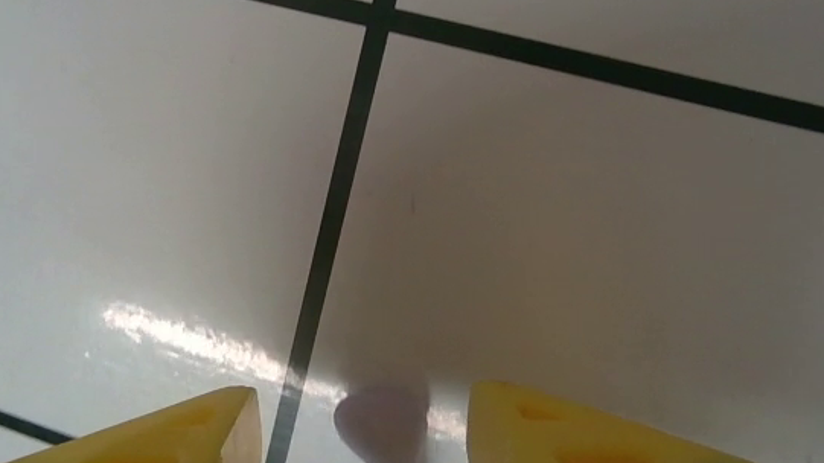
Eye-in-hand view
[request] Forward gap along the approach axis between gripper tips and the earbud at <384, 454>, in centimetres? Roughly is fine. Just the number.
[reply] 1
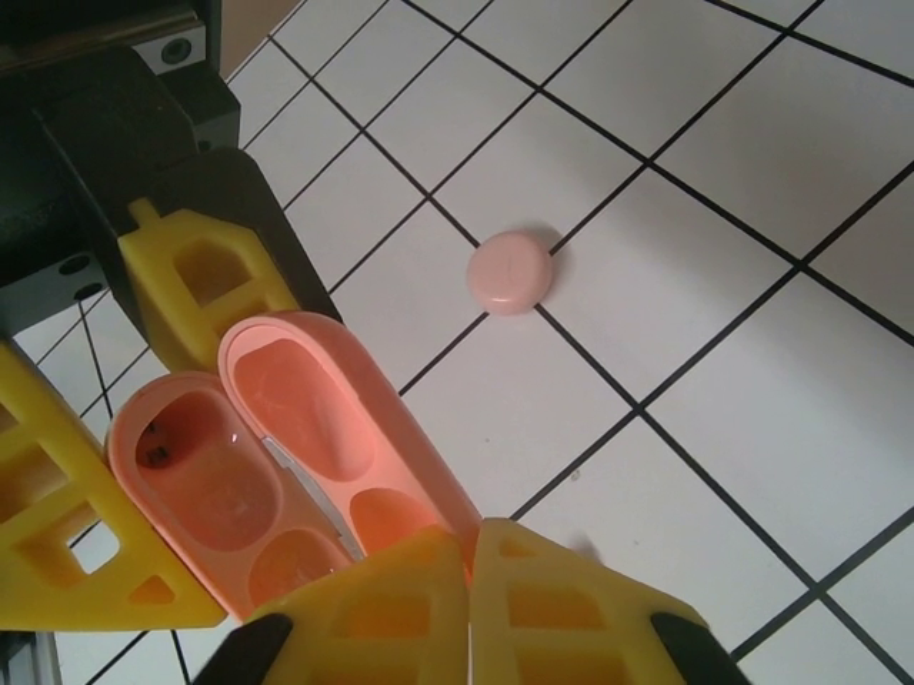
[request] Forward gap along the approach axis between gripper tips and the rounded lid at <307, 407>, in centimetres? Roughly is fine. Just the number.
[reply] 1
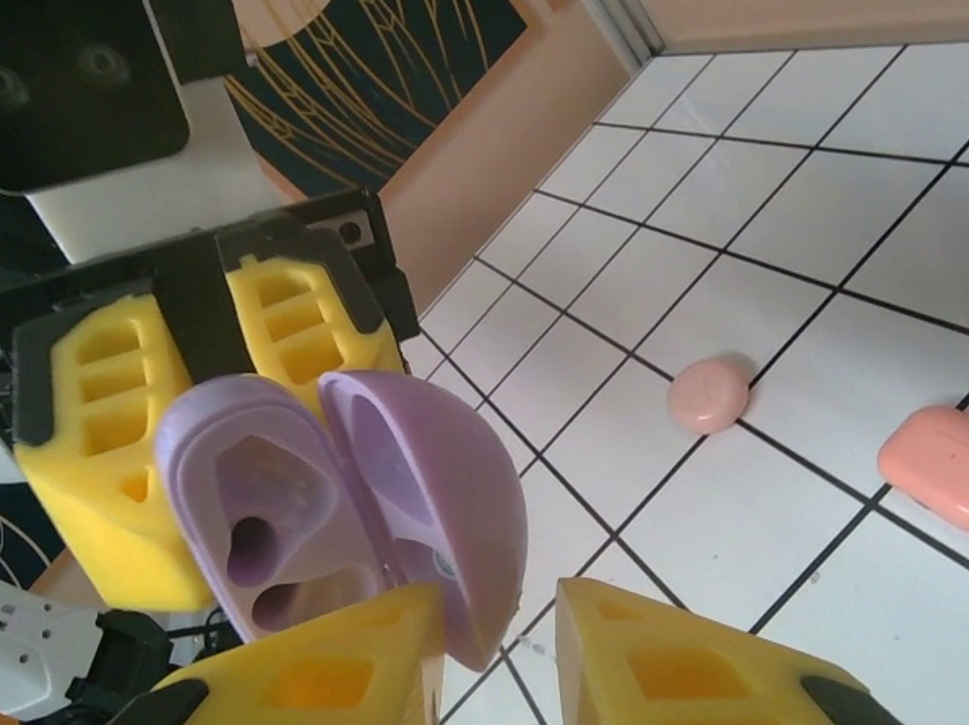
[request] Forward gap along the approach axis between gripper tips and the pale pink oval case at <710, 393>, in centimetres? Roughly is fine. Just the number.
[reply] 27
